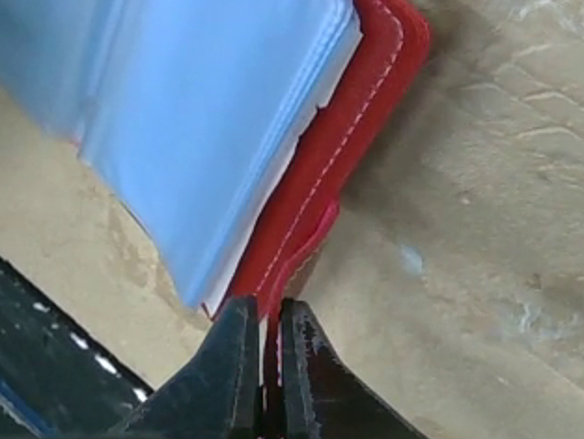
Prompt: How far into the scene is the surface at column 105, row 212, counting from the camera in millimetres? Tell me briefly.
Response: Around 229 millimeters.

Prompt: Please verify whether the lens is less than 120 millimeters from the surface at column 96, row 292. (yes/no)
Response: No.

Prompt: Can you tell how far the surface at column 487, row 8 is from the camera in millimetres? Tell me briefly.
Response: Somewhere near 141 millimeters.

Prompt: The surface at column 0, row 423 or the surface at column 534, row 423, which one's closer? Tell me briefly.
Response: The surface at column 534, row 423.

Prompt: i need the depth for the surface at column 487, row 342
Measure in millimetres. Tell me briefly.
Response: The surface at column 487, row 342 sits about 170 millimeters away.

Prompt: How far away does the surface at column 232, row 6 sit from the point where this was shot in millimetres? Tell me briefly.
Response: That's 154 millimeters.

